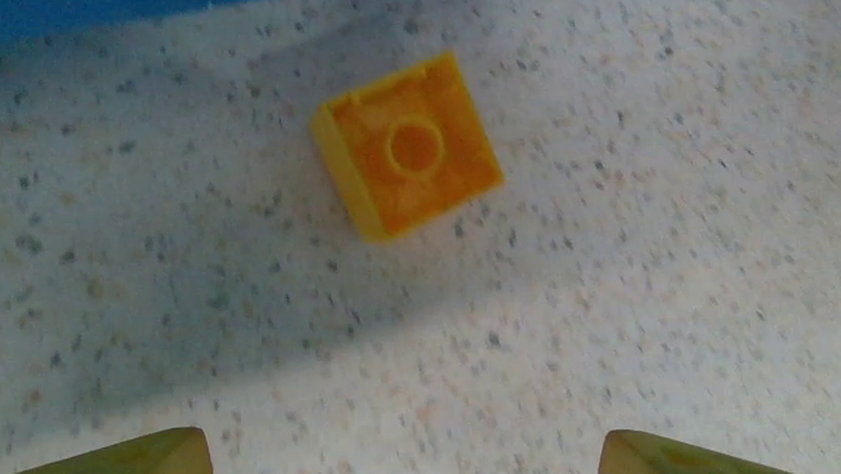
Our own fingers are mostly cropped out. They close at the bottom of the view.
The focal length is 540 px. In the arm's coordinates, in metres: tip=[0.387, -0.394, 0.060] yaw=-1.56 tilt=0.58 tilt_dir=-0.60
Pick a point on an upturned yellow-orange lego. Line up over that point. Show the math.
Upturned yellow-orange lego: at (407, 145)
Spot straight below the gripper: (342, 397)
Gap right in the image ≈ 0.010 m
Gap up in the image ≈ 0.059 m
Image right, in the arm's axes = (cos(yaw), sin(yaw)) = (cos(-1.56), sin(-1.56)) = (0.011, -1.000)
Image up, in the arm's axes = (-sin(yaw), cos(yaw)) = (1.000, 0.011)
Move = gap right × image right + gap up × image up = 0.010 × (0.011, -1.000) + 0.059 × (1.000, 0.011) = (0.059, -0.009) m
New position = tip + move = (0.387, -0.394) + (0.059, -0.009) = (0.446, -0.403) m
Distance to move = √(0.059² + (-0.009)²) = 0.060 m
Lined up before the move (within 0.02 m)? 0.060 ≥ 0.02, so no
